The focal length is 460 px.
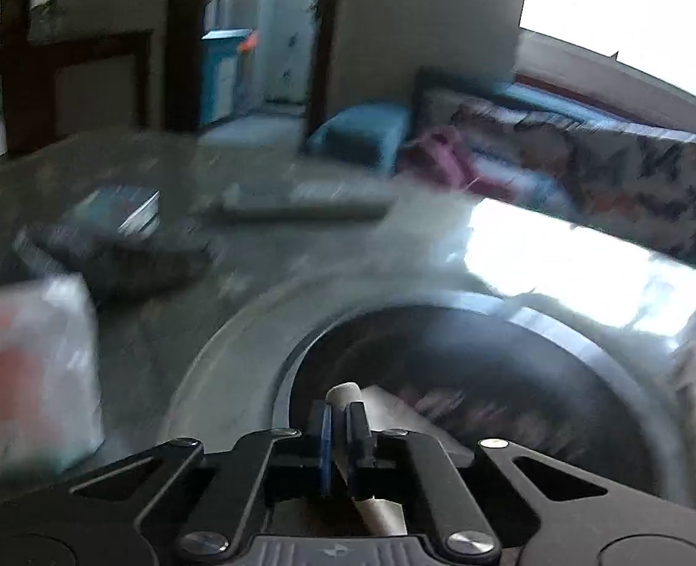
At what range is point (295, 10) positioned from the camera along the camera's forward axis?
337.2 centimetres

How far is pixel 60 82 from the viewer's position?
1.983m

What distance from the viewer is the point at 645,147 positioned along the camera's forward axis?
1522 millimetres

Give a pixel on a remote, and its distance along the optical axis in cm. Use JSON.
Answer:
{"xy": [304, 200], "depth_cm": 43.1}

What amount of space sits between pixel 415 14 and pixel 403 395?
6.247ft

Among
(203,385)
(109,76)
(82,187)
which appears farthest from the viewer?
(109,76)

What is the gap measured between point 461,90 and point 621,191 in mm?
776

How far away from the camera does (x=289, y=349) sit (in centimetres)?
27.2

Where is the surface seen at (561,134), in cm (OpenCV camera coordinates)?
(84.2, -59.1, 160.4)

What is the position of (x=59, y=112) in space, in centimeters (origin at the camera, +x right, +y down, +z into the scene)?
(-161.6, -98.6, 208.5)

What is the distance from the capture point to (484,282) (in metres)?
0.374

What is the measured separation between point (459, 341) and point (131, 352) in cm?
21.0

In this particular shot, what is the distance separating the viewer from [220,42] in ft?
8.768

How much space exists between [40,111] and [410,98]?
205.1 centimetres

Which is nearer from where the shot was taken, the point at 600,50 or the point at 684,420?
the point at 684,420

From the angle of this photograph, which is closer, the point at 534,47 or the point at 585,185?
the point at 585,185

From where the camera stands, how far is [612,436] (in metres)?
0.239

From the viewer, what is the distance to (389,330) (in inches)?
11.86
